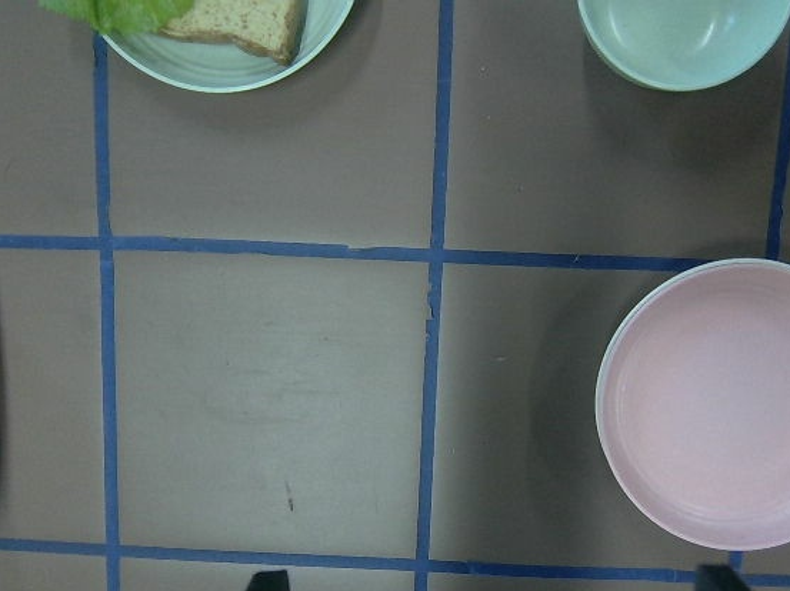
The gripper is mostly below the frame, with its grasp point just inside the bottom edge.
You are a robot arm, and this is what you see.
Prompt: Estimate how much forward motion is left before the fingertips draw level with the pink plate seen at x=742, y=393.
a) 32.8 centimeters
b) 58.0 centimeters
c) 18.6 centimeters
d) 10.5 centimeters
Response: a

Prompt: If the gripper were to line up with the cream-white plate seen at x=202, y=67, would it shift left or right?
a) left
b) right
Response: a

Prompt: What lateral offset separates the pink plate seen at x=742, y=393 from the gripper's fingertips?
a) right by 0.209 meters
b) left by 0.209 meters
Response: a

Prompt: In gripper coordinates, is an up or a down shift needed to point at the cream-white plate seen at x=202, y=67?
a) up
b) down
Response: a

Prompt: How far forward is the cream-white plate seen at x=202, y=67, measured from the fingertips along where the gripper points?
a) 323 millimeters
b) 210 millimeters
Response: a

